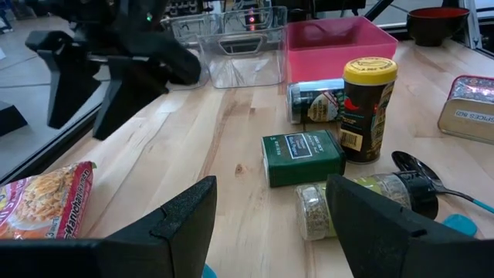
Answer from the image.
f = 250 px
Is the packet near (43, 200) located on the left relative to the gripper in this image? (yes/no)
Yes.
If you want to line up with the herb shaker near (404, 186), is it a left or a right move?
Hmm, right.
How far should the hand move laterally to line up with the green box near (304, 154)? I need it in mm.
My estimate is 47 mm to the right.
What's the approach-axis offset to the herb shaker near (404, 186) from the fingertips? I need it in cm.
Looks like 7.6 cm.
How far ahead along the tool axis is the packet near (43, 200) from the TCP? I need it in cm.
10.1 cm more.
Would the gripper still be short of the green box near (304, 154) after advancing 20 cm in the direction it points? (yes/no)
No.
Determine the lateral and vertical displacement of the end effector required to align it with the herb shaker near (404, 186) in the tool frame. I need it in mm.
The gripper should go 112 mm to the right and 45 mm down.
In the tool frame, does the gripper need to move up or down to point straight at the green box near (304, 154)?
In the gripper's own frame, the vertical direction toward the green box near (304, 154) is down.
